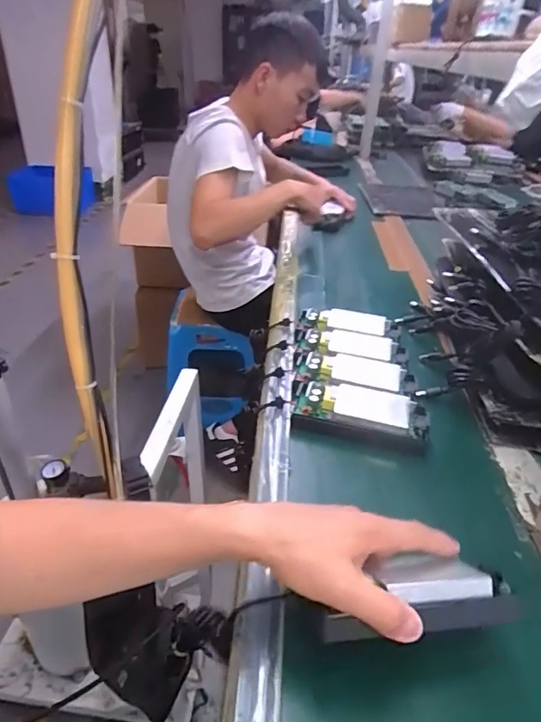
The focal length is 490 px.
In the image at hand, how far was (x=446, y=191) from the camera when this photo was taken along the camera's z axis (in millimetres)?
1746

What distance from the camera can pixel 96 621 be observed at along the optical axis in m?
0.73

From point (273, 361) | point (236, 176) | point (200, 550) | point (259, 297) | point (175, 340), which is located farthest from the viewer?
point (175, 340)

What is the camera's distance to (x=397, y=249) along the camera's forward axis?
61.76 inches

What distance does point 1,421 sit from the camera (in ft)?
2.51

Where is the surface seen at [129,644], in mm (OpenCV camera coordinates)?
(-201, 403, 701)

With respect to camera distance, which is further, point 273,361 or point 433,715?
point 273,361

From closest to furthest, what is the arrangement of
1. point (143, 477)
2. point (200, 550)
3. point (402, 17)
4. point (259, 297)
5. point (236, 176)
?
point (200, 550) → point (143, 477) → point (236, 176) → point (259, 297) → point (402, 17)

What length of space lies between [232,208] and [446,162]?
141.2 cm

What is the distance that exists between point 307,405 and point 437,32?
1.64 meters

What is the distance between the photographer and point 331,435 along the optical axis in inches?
24.74

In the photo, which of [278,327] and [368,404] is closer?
[368,404]

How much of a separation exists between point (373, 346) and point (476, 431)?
0.19 m

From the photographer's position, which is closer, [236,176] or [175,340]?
[236,176]

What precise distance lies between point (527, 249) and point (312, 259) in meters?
0.60

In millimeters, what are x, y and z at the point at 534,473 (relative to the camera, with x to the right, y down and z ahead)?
(317, 135, 597)

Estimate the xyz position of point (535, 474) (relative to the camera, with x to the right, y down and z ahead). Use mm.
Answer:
(318, 135, 596)

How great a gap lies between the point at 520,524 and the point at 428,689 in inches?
8.52

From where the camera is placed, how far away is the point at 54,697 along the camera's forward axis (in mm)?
1010

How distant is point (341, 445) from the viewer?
62.4cm

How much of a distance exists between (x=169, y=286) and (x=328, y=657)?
1.86 metres

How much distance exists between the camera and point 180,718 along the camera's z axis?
38.22 inches

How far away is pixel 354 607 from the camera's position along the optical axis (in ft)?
1.16
